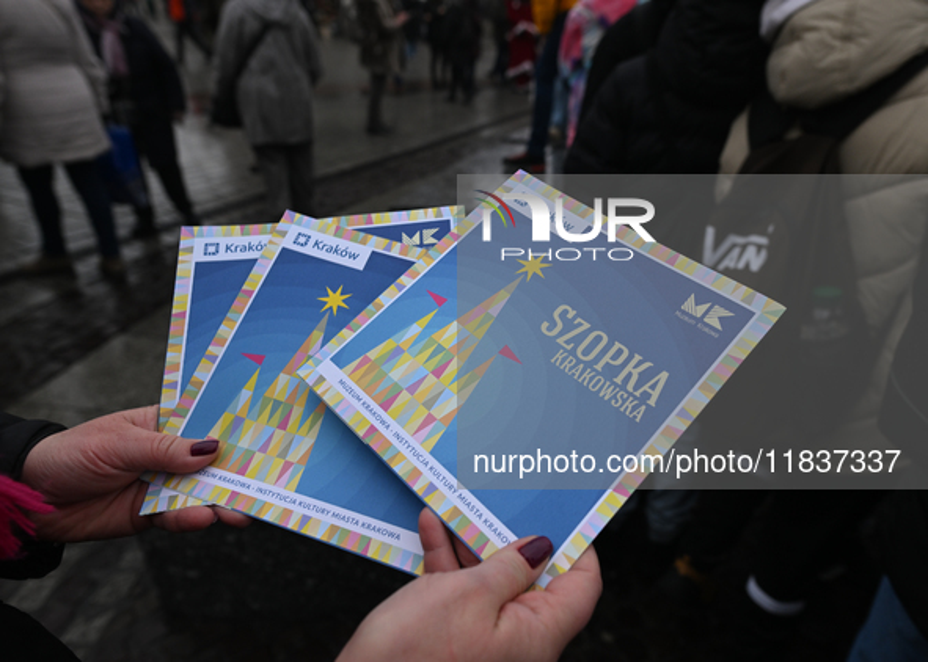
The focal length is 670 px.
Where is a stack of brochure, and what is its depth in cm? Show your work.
Position in the image: (440, 371)
Endpoints: (162, 389), (760, 338)
Size in pixels = √((760 - 162)² + (389 - 338)²) = 600 px
Real size ≈ 32.0 cm
Depth = focal length · real size / size in pixels = 670 · 32.0 / 600 = 35.7 cm
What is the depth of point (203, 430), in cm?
37.5
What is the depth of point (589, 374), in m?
0.344
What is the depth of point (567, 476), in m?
0.328
